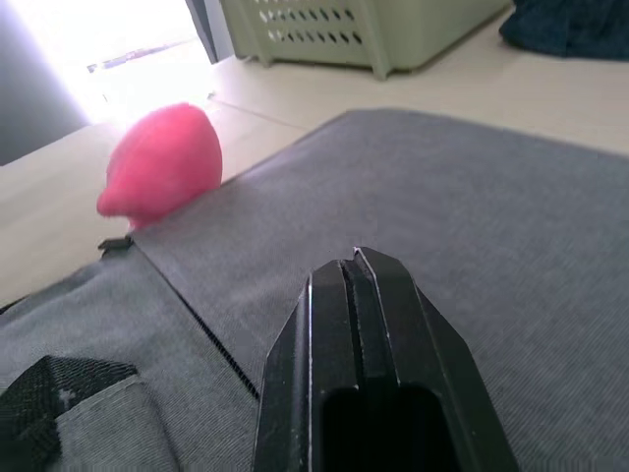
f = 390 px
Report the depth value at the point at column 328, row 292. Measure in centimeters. 7.1 cm
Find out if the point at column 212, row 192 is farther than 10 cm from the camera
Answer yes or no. Yes
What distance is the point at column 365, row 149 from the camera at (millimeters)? 245 mm
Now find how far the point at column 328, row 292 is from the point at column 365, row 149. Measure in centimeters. 18.7 cm
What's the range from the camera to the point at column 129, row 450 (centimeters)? 10.1 cm
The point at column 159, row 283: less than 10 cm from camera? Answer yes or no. No
